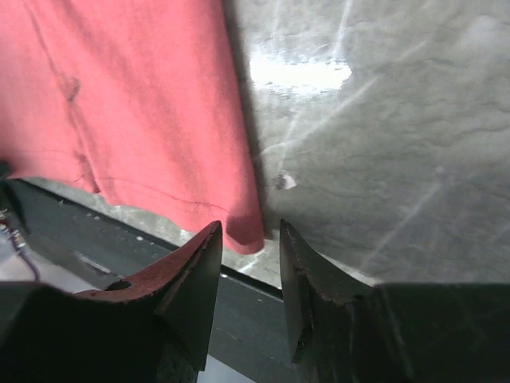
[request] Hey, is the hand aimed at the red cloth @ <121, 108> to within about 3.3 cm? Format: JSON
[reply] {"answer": false}
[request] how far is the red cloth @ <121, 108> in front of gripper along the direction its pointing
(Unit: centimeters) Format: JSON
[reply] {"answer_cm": 5.0}
